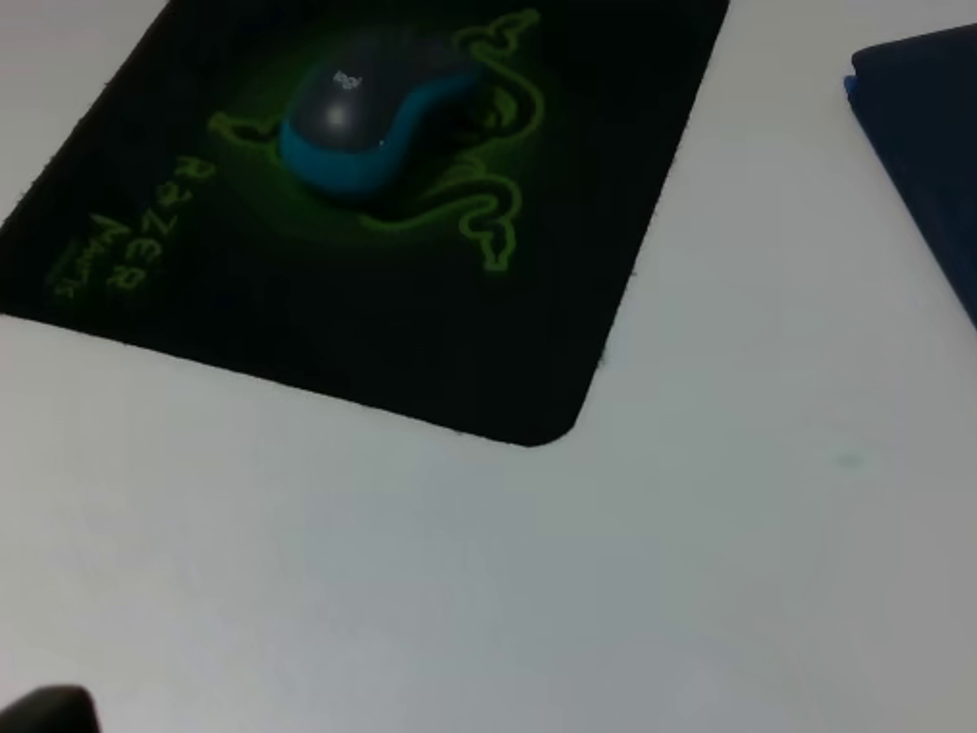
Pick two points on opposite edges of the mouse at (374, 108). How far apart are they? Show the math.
True size ≈ 4.9 cm
Edge pixels: (322, 60), (411, 142)
Apparent size = √((411 - 322)² + (142 - 60)²) = 121 px
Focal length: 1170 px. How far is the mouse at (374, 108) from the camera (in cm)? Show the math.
Depth = focal length · true size / apparent size = 1170 · 4.9 / 121 = 47.4 cm
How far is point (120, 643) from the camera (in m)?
0.378
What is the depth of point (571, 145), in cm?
48.2
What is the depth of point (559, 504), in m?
0.396
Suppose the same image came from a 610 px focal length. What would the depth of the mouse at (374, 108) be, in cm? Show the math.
Depth = focal length · true size / apparent size = 610 · 4.9 / 121 = 24.7 cm
